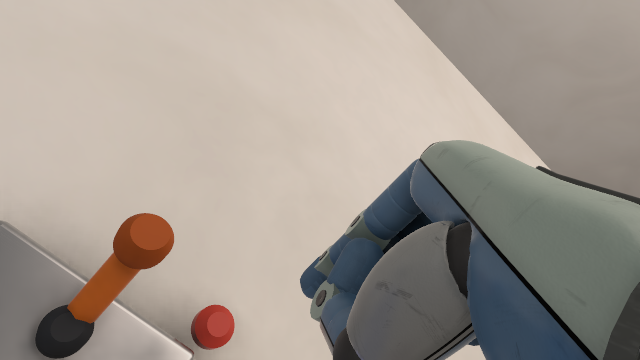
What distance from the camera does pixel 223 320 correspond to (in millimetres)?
244

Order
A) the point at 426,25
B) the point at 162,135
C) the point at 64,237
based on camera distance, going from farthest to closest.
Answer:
the point at 426,25
the point at 162,135
the point at 64,237

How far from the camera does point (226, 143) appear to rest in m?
0.371

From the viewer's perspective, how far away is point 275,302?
32.1 centimetres

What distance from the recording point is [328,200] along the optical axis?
42.2 centimetres

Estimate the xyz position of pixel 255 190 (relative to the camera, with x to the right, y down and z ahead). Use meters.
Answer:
(-0.066, 0.011, 0.365)

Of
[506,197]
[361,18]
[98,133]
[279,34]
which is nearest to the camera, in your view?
[506,197]

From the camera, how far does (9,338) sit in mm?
180

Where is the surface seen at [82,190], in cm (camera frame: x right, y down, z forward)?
(-17.9, 0.8, 27.0)

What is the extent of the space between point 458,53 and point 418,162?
1.769 metres

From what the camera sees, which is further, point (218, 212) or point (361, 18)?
point (361, 18)

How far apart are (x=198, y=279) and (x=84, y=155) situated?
13.3 centimetres

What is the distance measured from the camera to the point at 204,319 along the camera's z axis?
23.9 cm

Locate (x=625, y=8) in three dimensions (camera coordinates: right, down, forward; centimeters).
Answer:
(115.9, -65.1, 135.7)

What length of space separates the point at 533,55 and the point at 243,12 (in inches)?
59.92

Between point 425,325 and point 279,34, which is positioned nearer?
point 425,325

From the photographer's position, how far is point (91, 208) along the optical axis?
0.268m

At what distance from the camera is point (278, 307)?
1.053ft

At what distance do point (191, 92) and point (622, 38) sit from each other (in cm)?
175.4

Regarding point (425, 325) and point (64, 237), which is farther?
point (64, 237)

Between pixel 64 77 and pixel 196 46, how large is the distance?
0.147 m

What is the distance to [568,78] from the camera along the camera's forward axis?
1.568 metres
